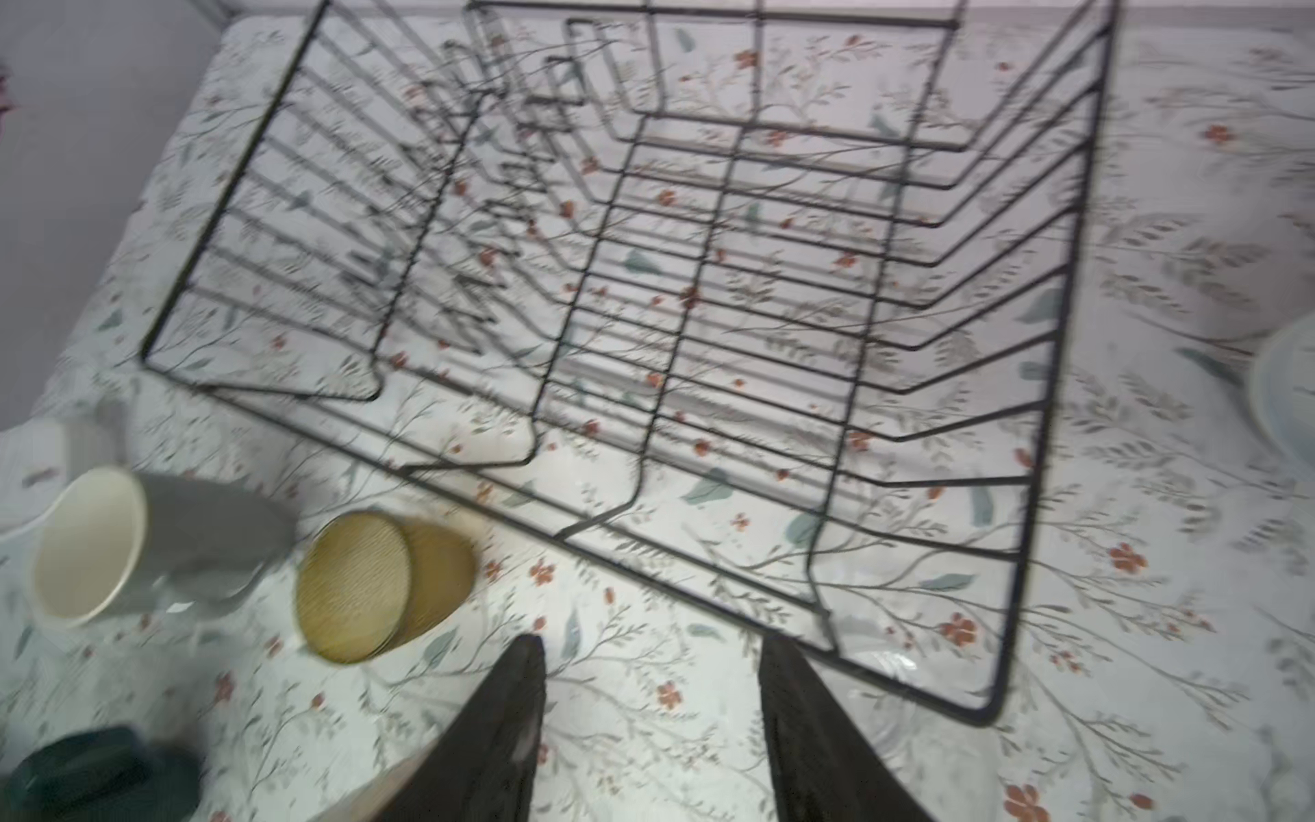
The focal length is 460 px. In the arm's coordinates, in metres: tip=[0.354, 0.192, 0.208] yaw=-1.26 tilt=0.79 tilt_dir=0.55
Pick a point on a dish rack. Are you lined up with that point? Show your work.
Dish rack: at (700, 241)
Going straight down, the gripper lands at: (728, 594)
Offset right in the picture ≈ -0.012 m
Offset up in the picture ≈ 0.225 m
Picture right, in the arm's axes = (cos(yaw), sin(yaw)) = (cos(-1.26), sin(-1.26)) = (0.306, -0.952)
Picture up, in the arm's axes = (-sin(yaw), cos(yaw)) = (0.952, 0.306)
Move = offset right · picture right + offset up · picture up = -0.012 · (0.306, -0.952) + 0.225 · (0.952, 0.306) = (0.211, 0.080) m
New position = tip + move = (0.354, 0.192) + (0.211, 0.080) = (0.565, 0.272) m
Distance to move = √(0.211² + 0.080²) = 0.226 m
Lined up (within 0.02 m)? 0.226 ≥ 0.02, so no
